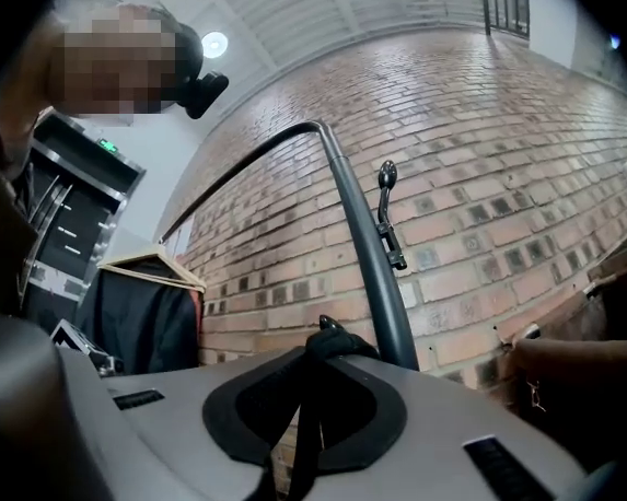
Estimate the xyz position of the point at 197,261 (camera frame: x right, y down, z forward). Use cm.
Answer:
(-59.4, 5.4, 74.5)

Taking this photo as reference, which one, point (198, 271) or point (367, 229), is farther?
point (198, 271)

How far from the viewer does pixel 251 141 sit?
108.0cm

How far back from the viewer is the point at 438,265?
29.4 cm

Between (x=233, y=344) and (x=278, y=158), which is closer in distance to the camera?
(x=233, y=344)

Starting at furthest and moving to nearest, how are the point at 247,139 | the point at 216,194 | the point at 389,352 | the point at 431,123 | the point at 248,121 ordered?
the point at 248,121
the point at 247,139
the point at 216,194
the point at 431,123
the point at 389,352

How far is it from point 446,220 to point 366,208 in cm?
30.2

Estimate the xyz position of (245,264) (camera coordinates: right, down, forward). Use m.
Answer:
(-0.238, 0.047, 0.556)

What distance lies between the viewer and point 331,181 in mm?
522

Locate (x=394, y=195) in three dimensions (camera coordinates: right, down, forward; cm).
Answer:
(21.1, -14.6, 40.0)

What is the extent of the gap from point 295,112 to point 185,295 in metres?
1.27

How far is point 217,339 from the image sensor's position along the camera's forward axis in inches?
19.23

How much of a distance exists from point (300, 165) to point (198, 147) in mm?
3292

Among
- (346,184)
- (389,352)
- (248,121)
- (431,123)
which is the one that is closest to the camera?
(389,352)

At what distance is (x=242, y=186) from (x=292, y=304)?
702mm

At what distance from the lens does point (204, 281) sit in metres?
0.62

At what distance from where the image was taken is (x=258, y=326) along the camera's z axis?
43.1cm

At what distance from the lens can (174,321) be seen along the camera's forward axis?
0.47m

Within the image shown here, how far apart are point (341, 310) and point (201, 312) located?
1.919ft

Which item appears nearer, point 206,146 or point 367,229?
point 367,229

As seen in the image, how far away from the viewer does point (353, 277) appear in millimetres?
368

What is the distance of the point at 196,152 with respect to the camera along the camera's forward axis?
7.895 ft

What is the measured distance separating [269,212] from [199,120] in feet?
12.89
